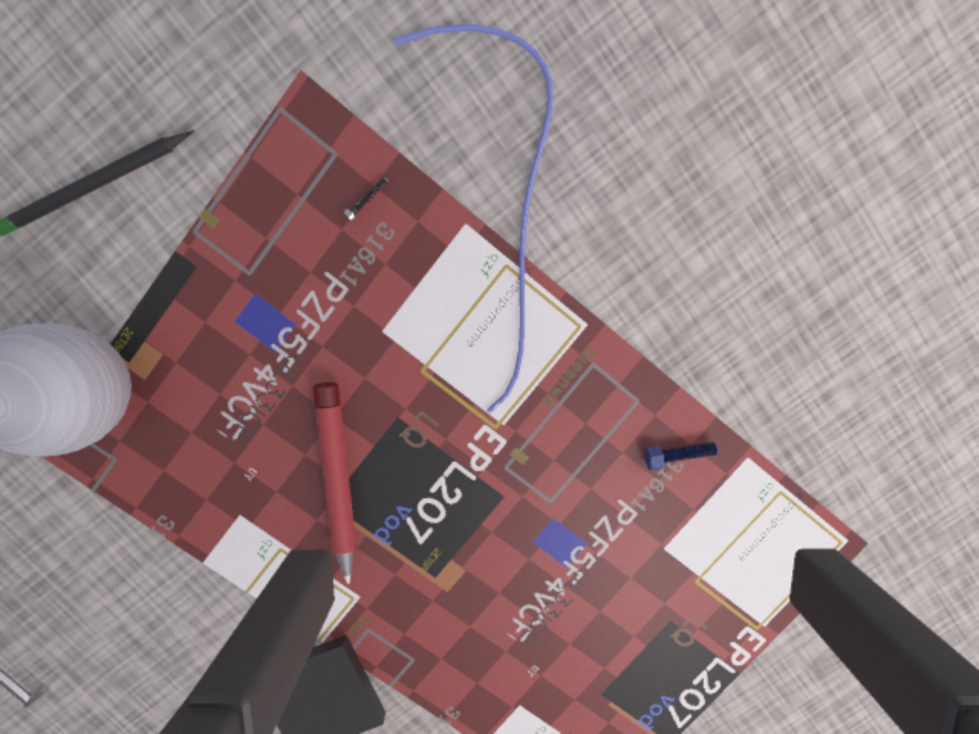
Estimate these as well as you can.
<question>Quick one: lateral offset from the jaws to the tile at x=332, y=695, in millimeters? A rough figure will do. Format: JSON Use signs: + is left.</question>
<answer>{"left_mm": 111}</answer>
<question>Quick one: lateral offset from the jaws to the bolt at x=678, y=454, in millimeters? A rough figure will do. Format: JSON Count left as positive.</question>
<answer>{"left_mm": -98}</answer>
<question>Quick one: lateral offset from the jaws to the pen at x=91, y=182, in millimeters? A rough figure will do. Format: JSON Positive means left.</question>
<answer>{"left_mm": 220}</answer>
<question>Quick one: lateral offset from the jaws to the hex key at x=20, y=691, in millimeters? A rough figure will do. Format: JSON Positive means left.</question>
<answer>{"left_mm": 308}</answer>
<question>Quick one: lateral offset from the jaws to the bolt at x=364, y=201, in millimeters? A rough figure will do. Format: JSON Positive means left.</question>
<answer>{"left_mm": 79}</answer>
<question>Quick one: lateral offset from the jaws to the ball at x=58, y=389, in millimeters? A rough figure will do. Format: JSON Positive means left.</question>
<answer>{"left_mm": 210}</answer>
<question>What's the straight-line gap from fingertip to the marker at x=335, y=473, in millimeters? A rough figure will do. Format: JSON</question>
<answer>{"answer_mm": 238}</answer>
<question>Is point x=335, y=451 located on the left relative to the gripper in this image? Format: JSON</question>
<answer>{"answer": true}</answer>
